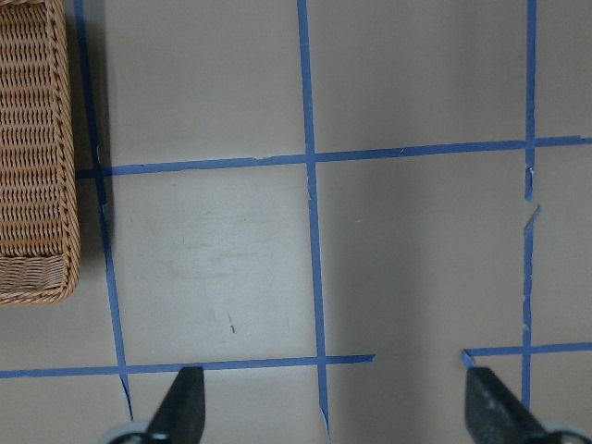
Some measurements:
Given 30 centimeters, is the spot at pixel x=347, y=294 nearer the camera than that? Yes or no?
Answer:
No.
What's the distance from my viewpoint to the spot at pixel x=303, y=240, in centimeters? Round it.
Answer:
That's 49 centimeters.
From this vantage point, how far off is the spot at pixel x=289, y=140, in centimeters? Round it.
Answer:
47 centimeters, roughly.
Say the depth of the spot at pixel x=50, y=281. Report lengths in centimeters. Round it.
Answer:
46 centimeters or so.
